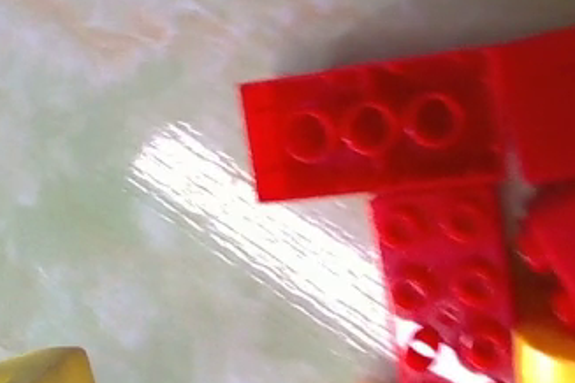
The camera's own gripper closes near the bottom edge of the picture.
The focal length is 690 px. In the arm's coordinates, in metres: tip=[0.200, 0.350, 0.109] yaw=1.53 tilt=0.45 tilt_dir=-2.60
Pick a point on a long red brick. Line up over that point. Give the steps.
Long red brick: pixel (370, 122)
Going straight down, the gripper lands at: (456, 235)
Error right in the image ≈ -0.021 m
Error up in the image ≈ 0.027 m
Image right, in the arm's axes = (cos(yaw), sin(yaw)) = (cos(1.53), sin(1.53)) = (0.041, 0.999)
Image up, in the arm's axes = (-sin(yaw), cos(yaw)) = (-0.999, 0.041)
Move = error right × image right + error up × image up = -0.021 × (0.041, 0.999) + 0.027 × (-0.999, 0.041) = (-0.028, -0.020) m
Target = tip + move = (0.200, 0.350) + (-0.028, -0.020) = (0.172, 0.330) m
Distance to move = √((-0.028)² + (-0.020)²) = 0.034 m
Lined up to begin with (within 0.02 m)? 0.034 ≥ 0.02, so no
